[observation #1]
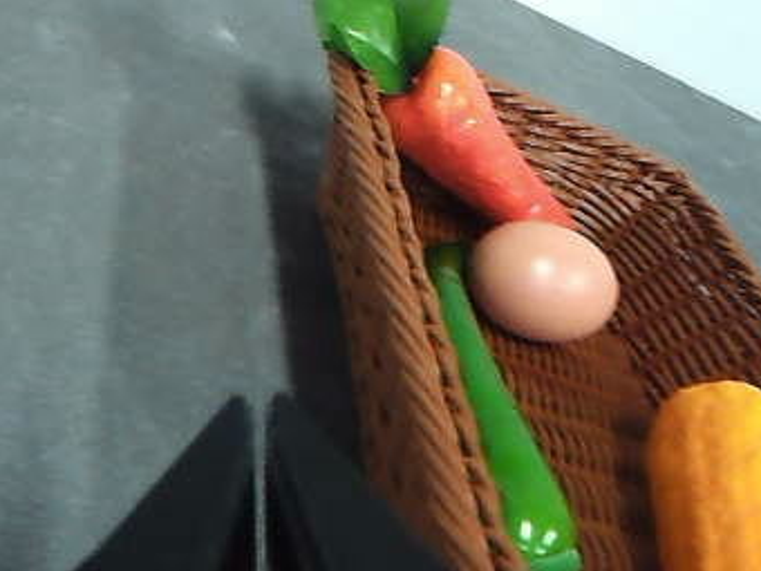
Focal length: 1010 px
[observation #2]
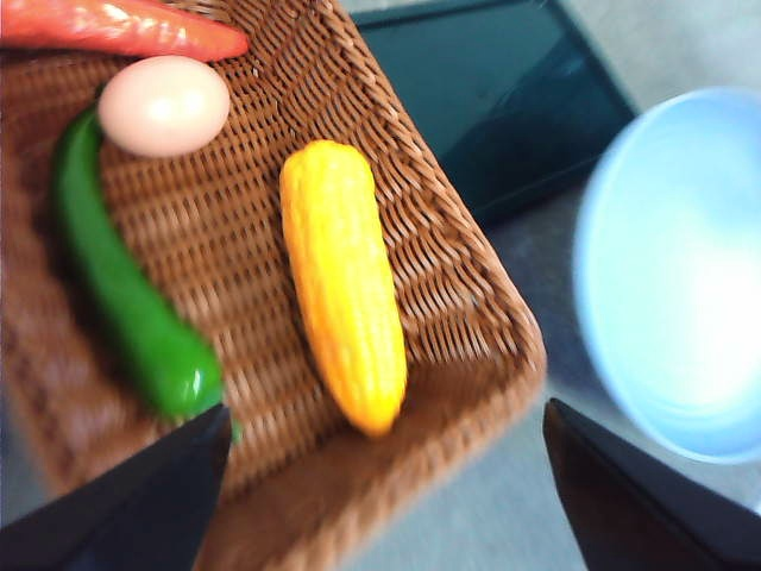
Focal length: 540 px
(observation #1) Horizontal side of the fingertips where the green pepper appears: right
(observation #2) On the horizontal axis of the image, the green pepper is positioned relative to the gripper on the left.
